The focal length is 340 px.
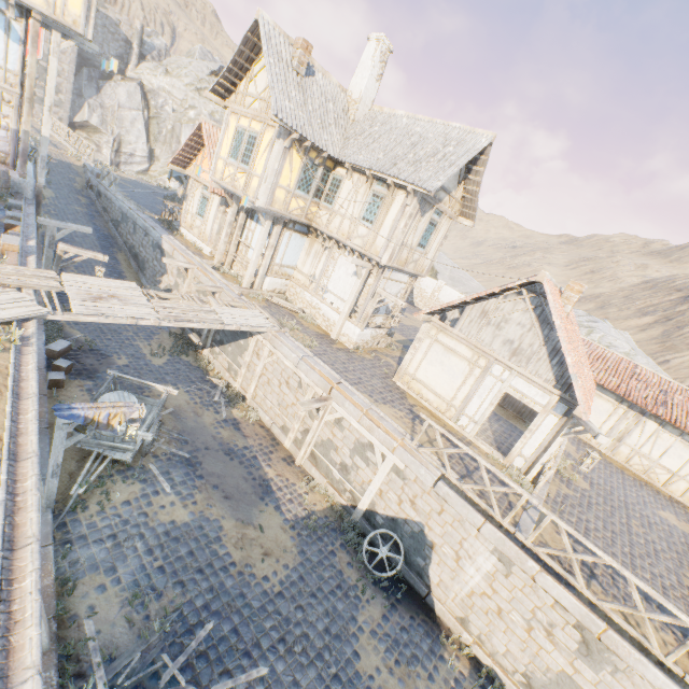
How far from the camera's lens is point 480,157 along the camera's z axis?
14.0 meters

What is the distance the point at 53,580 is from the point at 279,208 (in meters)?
13.2

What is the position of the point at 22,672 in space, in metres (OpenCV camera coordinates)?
(-3.21, 3.27, 3.43)

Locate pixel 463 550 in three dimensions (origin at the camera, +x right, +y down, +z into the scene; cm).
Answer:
(315, 546, 912)

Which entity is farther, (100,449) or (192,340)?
(192,340)

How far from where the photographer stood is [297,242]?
17.0m

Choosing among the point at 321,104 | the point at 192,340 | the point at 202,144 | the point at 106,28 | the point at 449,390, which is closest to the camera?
the point at 449,390

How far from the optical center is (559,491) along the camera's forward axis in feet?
38.6

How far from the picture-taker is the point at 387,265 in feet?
46.4

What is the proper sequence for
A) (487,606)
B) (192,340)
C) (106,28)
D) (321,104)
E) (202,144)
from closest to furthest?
(487,606), (321,104), (192,340), (202,144), (106,28)

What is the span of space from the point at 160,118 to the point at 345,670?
5740 centimetres

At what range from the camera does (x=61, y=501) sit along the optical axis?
8.12 metres

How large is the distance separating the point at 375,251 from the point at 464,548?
10.7 meters

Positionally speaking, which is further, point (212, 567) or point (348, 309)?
point (348, 309)

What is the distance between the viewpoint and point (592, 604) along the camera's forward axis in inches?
301

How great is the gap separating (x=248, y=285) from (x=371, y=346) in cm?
657

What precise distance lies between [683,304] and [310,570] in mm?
73636

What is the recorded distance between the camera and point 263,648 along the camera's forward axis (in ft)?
23.7

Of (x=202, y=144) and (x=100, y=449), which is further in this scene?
(x=202, y=144)

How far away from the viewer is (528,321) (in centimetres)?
1116

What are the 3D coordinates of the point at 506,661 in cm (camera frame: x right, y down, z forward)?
(402, 787, 855)

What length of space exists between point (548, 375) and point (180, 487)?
37.8 feet

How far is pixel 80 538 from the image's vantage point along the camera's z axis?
760cm
